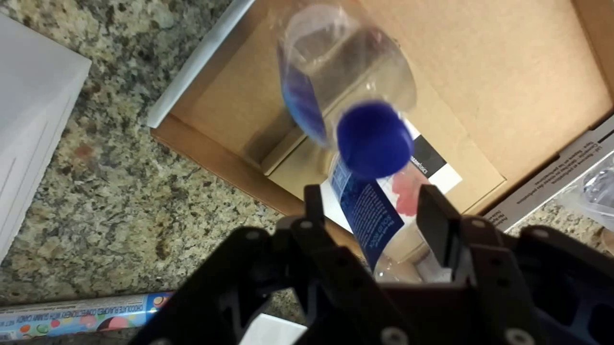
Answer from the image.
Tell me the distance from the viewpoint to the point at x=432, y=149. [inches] 13.9in
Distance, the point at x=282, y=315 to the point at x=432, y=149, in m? 0.283m
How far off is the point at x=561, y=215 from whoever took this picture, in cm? 51.2cm
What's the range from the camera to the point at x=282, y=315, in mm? 460mm
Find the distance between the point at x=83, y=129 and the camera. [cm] 29.7cm
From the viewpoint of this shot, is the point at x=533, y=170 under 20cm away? Nope
